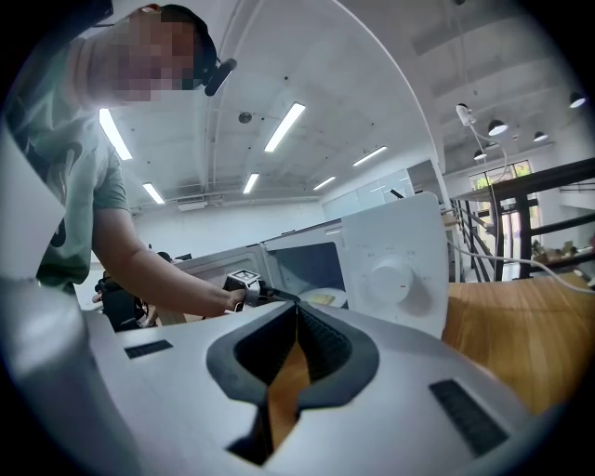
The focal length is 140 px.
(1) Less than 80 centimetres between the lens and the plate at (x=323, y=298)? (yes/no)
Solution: yes
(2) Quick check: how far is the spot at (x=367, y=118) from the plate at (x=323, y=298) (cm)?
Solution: 467.5 centimetres
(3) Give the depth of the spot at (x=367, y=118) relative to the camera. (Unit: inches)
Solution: 117.1 inches
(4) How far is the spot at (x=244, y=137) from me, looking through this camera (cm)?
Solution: 288.3 centimetres
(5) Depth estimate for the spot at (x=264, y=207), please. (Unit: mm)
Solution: 5737 millimetres
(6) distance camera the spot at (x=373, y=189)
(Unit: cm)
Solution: 478.7 centimetres
